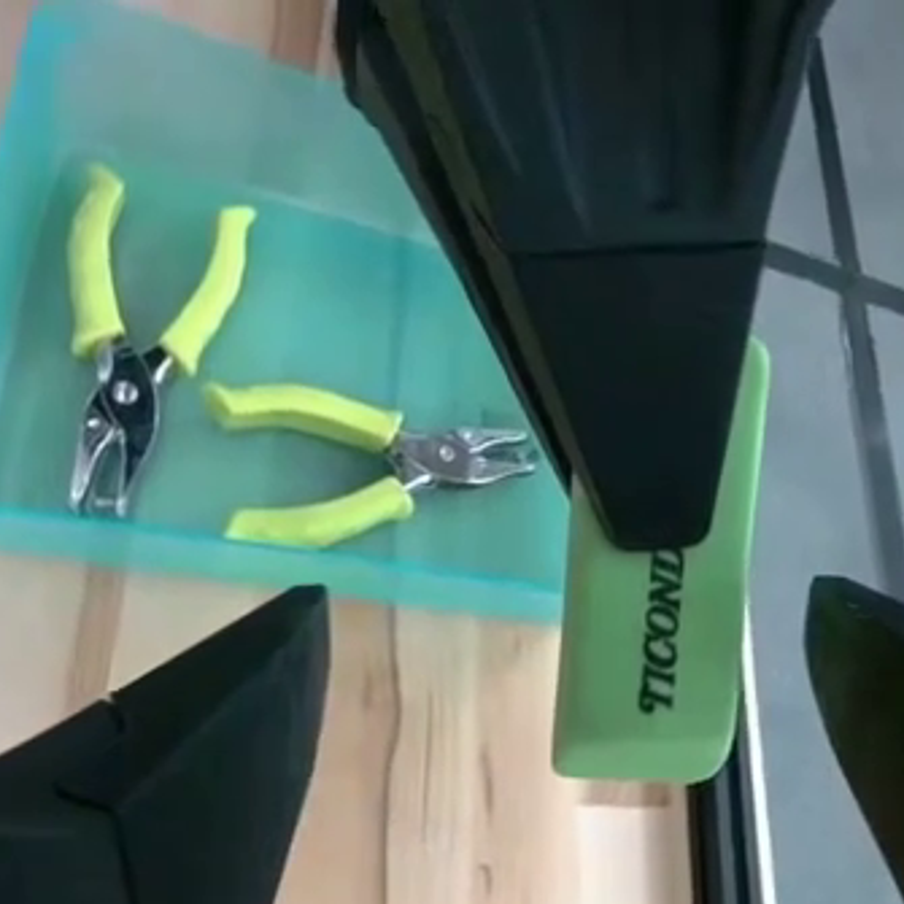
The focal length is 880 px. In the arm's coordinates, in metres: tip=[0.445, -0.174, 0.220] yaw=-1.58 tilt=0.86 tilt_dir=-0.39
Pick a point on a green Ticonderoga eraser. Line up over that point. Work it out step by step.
Green Ticonderoga eraser: at (654, 616)
Spot straight below the gripper: (586, 630)
Error right in the image ~ 0.006 m
Error up in the image ~ 0.001 m
Image right, in the arm's axes = (cos(yaw), sin(yaw)) = (cos(-1.58), sin(-1.58)) = (-0.009, -1.000)
Image up, in the arm's axes = (-sin(yaw), cos(yaw)) = (1.000, -0.009)
Move = error right * image right + error up * image up = 0.006 * (-0.009, -1.000) + 0.001 * (1.000, -0.009) = (0.001, -0.006) m
New position = tip + move = (0.445, -0.174) + (0.001, -0.006) = (0.446, -0.180) m
Length of the move = sqrt(0.001**2 + (-0.006)**2) = 0.006 m
Already lined up (within 0.02 m)? 0.006 < 0.02, so yes
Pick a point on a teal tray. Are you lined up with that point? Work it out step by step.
Teal tray: at (217, 125)
Spot straight below the gripper: (586, 630)
Error right in the image ~ -0.052 m
Error up in the image ~ 0.239 m
Image right, in the arm's axes = (cos(yaw), sin(yaw)) = (cos(-1.58), sin(-1.58)) = (-0.009, -1.000)
Image up, in the arm's axes = (-sin(yaw), cos(yaw)) = (1.000, -0.009)
Move = error right * image right + error up * image up = -0.052 * (-0.009, -1.000) + 0.239 * (1.000, -0.009) = (0.239, 0.050) m
New position = tip + move = (0.445, -0.174) + (0.239, 0.050) = (0.684, -0.124) m
Length of the move = sqrt(0.239**2 + 0.050**2) = 0.244 m
Lined up (within 0.02 m)? 0.244 >= 0.02, so no
